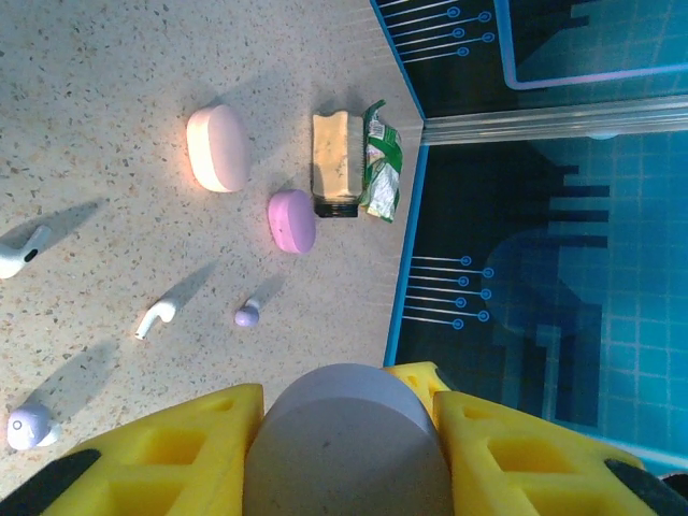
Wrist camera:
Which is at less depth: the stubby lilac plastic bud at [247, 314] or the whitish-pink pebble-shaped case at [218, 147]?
Looks like the whitish-pink pebble-shaped case.

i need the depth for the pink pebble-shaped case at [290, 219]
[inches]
Depth: 14 inches.

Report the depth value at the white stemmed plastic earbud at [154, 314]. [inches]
10 inches.

